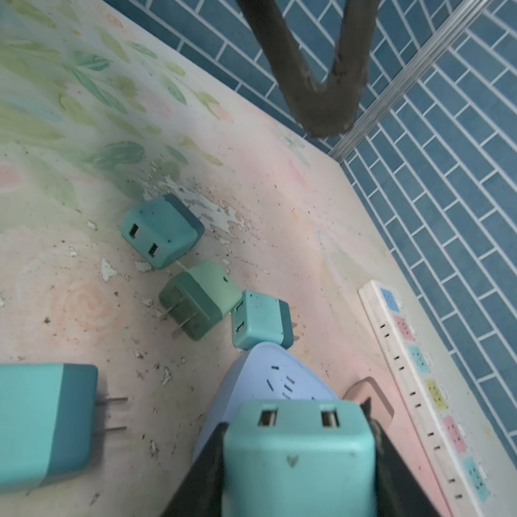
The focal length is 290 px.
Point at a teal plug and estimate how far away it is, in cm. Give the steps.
Position in the image: (161, 227)
Edges: (137, 251), (184, 205)
Span in the image = √((184 − 137)² + (251 − 205)²) = 66 px
Real span ≈ 4.8 cm
Depth = focal length × real span / span in the image = 290 × 4.8 / 66 = 21.1 cm
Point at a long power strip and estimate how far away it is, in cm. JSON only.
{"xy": [460, 474], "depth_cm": 30.5}
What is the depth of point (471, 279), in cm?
59.4
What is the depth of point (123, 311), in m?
0.185
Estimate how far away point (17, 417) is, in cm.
10.9
